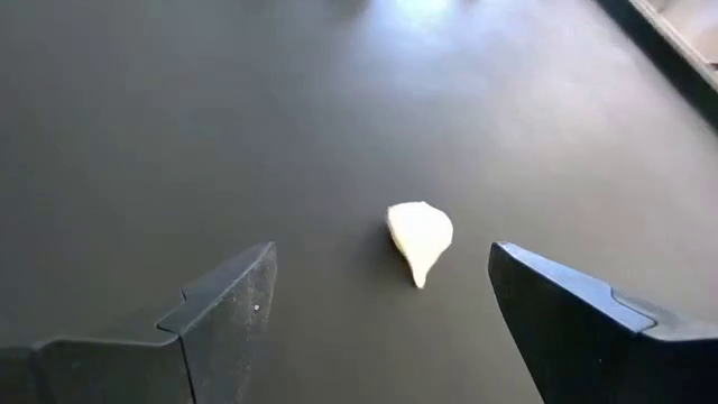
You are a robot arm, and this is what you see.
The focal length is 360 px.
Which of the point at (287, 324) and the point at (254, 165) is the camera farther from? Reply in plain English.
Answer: Comparing how far the point at (287, 324) and the point at (254, 165) are from the camera, the farther is the point at (254, 165).
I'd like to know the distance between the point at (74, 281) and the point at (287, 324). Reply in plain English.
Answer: The estimated distance from the point at (287, 324) to the point at (74, 281) is 93 mm.
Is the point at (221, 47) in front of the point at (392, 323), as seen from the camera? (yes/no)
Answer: No
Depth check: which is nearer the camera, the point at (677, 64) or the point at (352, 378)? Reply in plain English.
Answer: For the point at (677, 64) versus the point at (352, 378), closer to the camera is the point at (352, 378).
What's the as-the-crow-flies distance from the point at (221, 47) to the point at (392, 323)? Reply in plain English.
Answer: The 3D distance between the point at (221, 47) and the point at (392, 323) comes to 205 mm.
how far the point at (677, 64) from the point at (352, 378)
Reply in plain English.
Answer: Measured in 3D, the distance from the point at (677, 64) to the point at (352, 378) is 425 mm.
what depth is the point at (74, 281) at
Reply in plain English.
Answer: Along the camera's viewing axis, the point at (74, 281) is 155 mm out.
